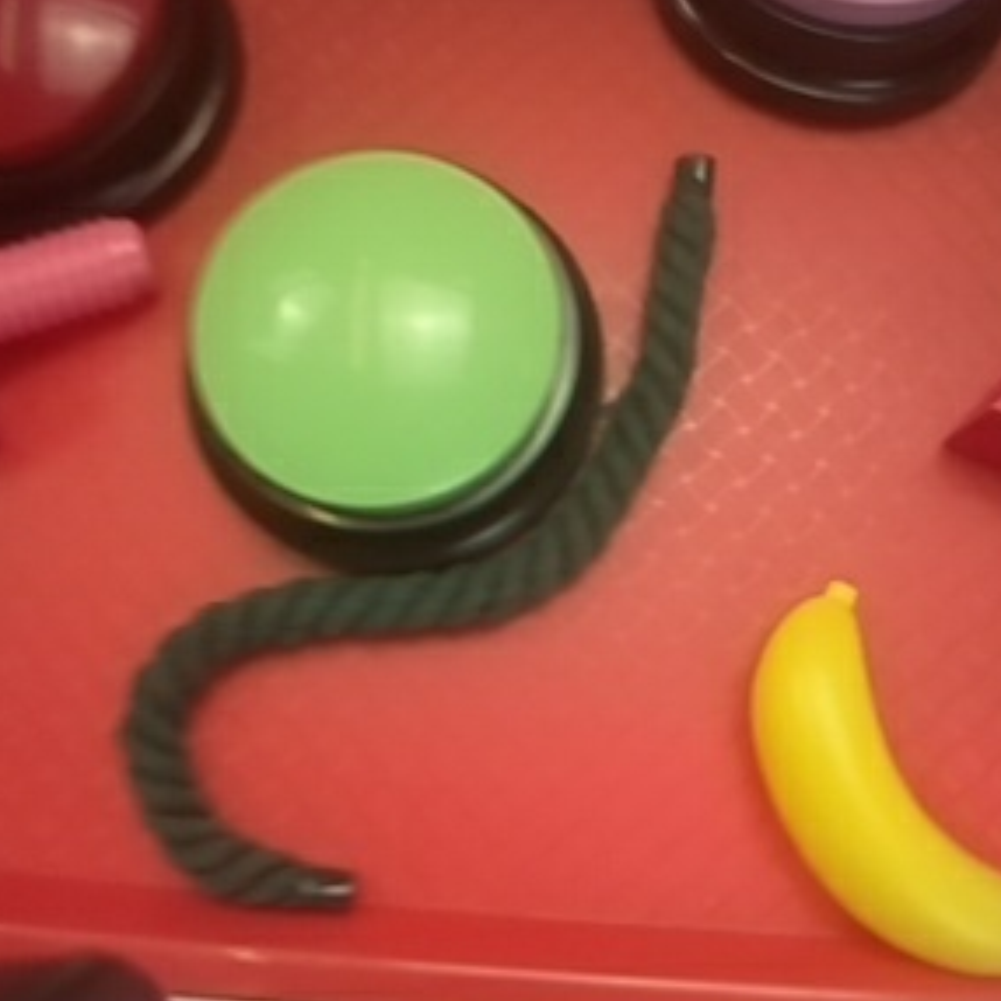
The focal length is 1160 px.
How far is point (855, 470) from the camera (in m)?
0.257
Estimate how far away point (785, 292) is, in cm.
26.0
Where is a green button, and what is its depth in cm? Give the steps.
Position in the image: (390, 316)
Endpoints: (194, 337), (575, 337)
Span in the image = 575 - 194 = 381 px
Real span ~ 7.3 cm
Depth = focal length * real span / span in the image = 1160 * 7.3 / 381 = 22.2 cm
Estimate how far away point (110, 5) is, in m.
0.226
